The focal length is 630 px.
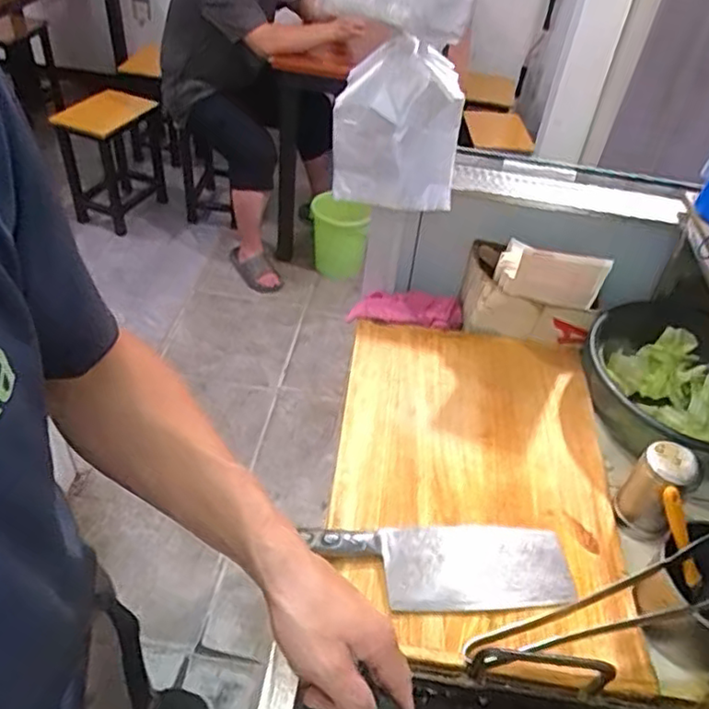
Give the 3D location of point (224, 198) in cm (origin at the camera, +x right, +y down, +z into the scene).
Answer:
(-46.3, -55.5, 224.7)

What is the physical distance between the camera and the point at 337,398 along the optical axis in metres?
1.662

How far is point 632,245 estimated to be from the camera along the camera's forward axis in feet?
2.678

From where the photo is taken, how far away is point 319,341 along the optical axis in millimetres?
1818

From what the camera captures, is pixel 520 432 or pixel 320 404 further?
pixel 320 404

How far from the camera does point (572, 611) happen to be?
58.0 centimetres

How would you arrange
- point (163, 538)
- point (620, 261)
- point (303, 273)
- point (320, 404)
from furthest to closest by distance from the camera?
point (303, 273) → point (320, 404) → point (163, 538) → point (620, 261)

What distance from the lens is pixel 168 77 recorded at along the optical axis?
1826 mm

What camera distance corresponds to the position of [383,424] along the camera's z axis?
0.755 m

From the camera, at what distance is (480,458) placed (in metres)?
0.737

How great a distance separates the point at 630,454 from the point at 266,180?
1437 mm

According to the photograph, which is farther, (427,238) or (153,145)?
(153,145)

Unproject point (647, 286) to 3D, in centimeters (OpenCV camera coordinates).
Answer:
(39.2, -9.1, 84.6)

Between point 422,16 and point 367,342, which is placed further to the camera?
point 367,342

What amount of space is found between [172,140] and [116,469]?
2068 millimetres

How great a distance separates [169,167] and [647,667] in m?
2.179

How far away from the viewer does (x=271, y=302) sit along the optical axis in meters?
1.925

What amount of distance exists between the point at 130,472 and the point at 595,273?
0.553m

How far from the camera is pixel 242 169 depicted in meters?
1.949

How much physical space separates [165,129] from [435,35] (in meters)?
1.867

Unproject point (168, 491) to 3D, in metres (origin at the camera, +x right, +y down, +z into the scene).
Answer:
(-0.127, 0.093, 0.429)

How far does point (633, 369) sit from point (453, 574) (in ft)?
1.364

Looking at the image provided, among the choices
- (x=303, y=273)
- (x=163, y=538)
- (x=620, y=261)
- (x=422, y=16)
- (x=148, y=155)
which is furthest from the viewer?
(x=148, y=155)
